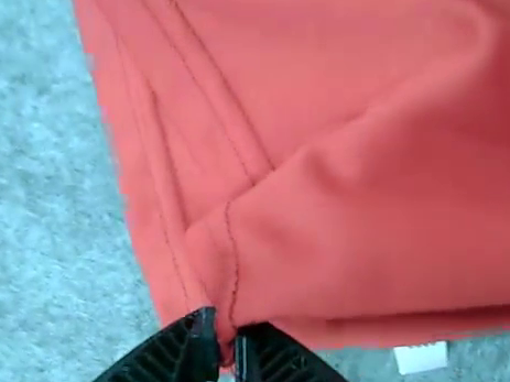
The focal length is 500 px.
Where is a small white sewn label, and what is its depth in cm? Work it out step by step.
Position in the image: (425, 357)
Edge pixels: (397, 361), (446, 354)
Apparent size = √((446 - 397)² + (361 - 354)²) = 49 px
Real size ≈ 1.5 cm
Distance from the camera = focal length × real size / apparent size = 500 × 1.5 / 49 = 15.3 cm
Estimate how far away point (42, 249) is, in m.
0.164
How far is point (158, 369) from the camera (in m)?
0.104
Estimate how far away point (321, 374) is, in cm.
10.2
